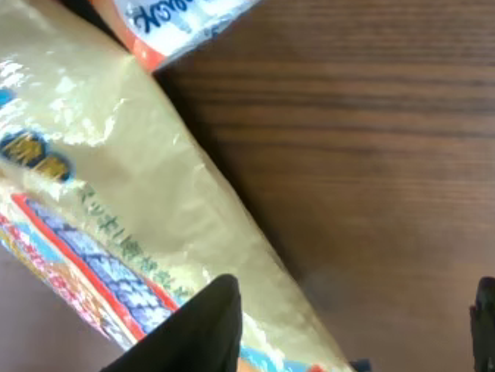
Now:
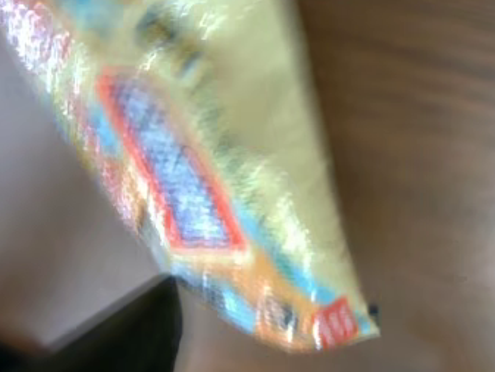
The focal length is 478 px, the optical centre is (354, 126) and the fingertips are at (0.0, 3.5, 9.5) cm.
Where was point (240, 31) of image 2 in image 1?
[114, 129]
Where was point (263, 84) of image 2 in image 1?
[159, 173]
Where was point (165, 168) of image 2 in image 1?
[105, 269]
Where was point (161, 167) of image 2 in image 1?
[101, 269]
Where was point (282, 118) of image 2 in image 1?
[190, 203]
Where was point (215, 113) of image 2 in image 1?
[109, 219]
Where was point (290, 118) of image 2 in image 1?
[198, 201]
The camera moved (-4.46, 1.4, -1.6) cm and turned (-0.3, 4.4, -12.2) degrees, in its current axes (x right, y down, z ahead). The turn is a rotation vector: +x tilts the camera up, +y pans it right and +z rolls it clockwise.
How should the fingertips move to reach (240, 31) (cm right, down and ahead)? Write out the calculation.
Match in image 1: (114, 129)
Lens distortion: small
Without the rotation = (114, 129) rotated by (0.3, -4.4, 12.2) degrees = (72, 70)
Disparity in x = 72 - 240 = -168 px
Pixels from centre = 72 - 354 = -282 px
Depth = (focal length * move right - pixels from centre * move ahead) / disparity = (478 * (-4.46) - (-282) * (-1.6)) / (-168) = (-2131.88 - 451.2) / (-168) = -2583.08 / (-168) = 15.4 cm
Right of the camera = (x - centre x) * depth / focal length = (240 - 354) * 15.4 / 478 = -3.7 cm
Down from the camera = (y - centre y) * depth / focal length = (31 - 126) * 15.4 / 478 = -3.1 cm
Offset = (right, down, depth) - fingertips = (-3.7, -3.1, 15.4) - (0.0, 3.5, 9.5) = (-3.7, -6.6, 5.9) cm
Would the fingertips close on that exact spot? no
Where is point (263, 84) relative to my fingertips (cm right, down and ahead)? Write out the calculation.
Match in image 1: (159, 173)
Lens distortion: small
Without the rotation = (159, 173) rotated by (0.3, -4.4, 12.2) degrees = (109, 124)
Disparity in x = 109 - 263 = -154 px
Pixels from centre = 109 - 354 = -245 px
Depth = (focal length * move right - pixels from centre * move ahead) / disparity = (478 * (-4.46) - (-245) * (-1.6)) / (-154) = (-2131.88 - 392) / (-154) = -2523.88 / (-154) = 16.4 cm
Right of the camera = (x - centre x) * depth / focal length = (263 - 354) * 16.4 / 478 = -3.1 cm
Down from the camera = (y - centre y) * depth / focal length = (84 - 126) * 16.4 / 478 = -1.4 cm
Offset = (right, down, depth) - fingertips = (-3.1, -1.4, 16.4) - (0.0, 3.5, 9.5) = (-3.1, -4.9, 6.9) cm
Would the fingertips close on that exact spot? no
